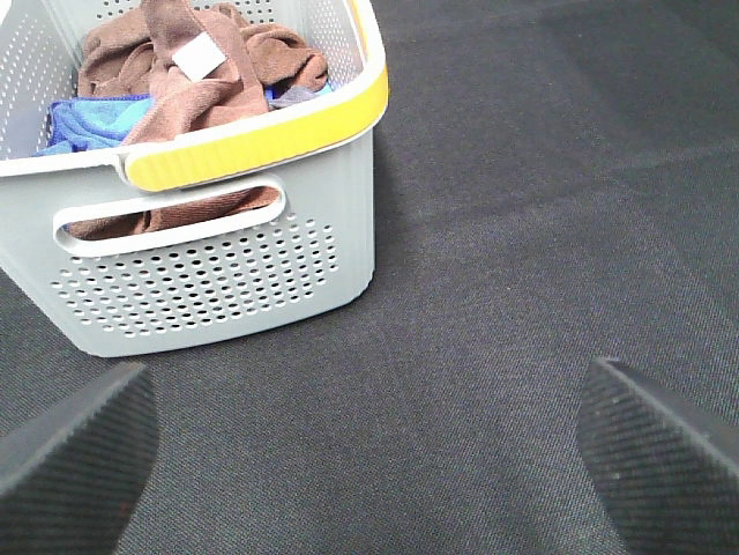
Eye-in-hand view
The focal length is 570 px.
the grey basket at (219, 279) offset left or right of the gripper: 9.0 cm left
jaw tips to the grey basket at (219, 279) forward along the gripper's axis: 23.1 cm
